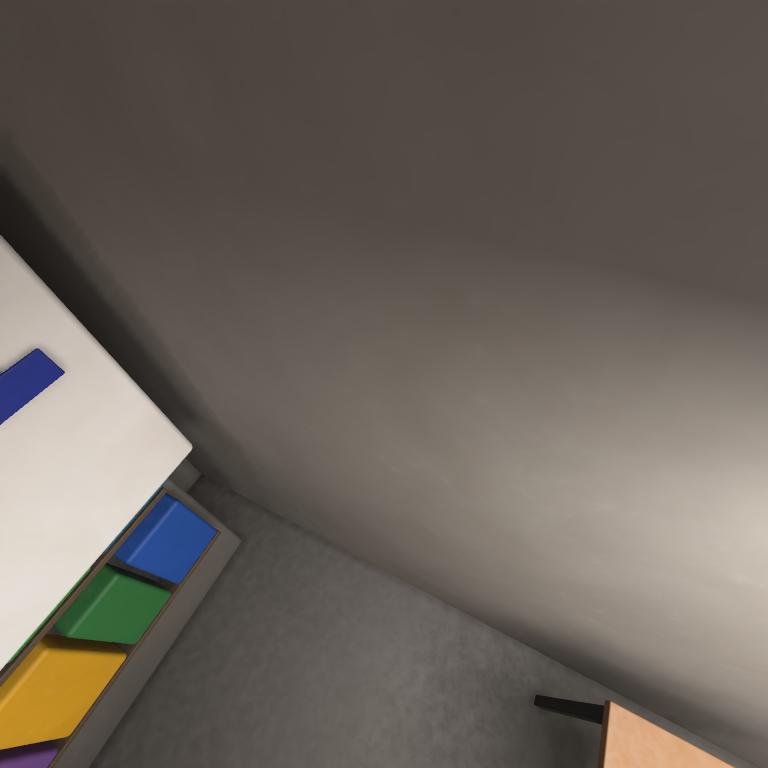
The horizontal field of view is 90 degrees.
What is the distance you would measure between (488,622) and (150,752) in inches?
61.63

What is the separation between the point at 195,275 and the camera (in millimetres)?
683

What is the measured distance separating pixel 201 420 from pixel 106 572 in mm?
565

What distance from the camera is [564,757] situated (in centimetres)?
156.6

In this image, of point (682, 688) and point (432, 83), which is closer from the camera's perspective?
point (432, 83)

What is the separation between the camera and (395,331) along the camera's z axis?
0.551 m

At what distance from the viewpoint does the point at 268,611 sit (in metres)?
1.921

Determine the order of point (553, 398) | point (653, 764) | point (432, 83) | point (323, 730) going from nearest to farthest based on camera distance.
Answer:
1. point (432, 83)
2. point (553, 398)
3. point (653, 764)
4. point (323, 730)

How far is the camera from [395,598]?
6.354 ft

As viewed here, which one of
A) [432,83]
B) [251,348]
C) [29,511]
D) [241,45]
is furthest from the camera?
[29,511]

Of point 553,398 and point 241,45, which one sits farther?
point 553,398

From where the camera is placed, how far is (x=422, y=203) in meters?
0.386

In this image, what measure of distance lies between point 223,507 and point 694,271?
2.431 meters

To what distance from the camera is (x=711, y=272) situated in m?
0.317

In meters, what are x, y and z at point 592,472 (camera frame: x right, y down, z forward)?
(0.323, 0.137, 0.589)

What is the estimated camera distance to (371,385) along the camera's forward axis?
2.267ft

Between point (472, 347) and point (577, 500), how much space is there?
0.374 m

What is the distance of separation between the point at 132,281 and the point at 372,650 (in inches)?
73.03

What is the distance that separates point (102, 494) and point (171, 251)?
29.97 inches

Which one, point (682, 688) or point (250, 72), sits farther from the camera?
point (682, 688)

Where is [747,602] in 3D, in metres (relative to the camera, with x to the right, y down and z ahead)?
(0.636, 0.382, 0.665)

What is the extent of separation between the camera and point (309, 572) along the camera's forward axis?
2025 millimetres

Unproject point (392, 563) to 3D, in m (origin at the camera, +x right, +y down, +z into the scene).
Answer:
(0.040, 0.843, 1.783)
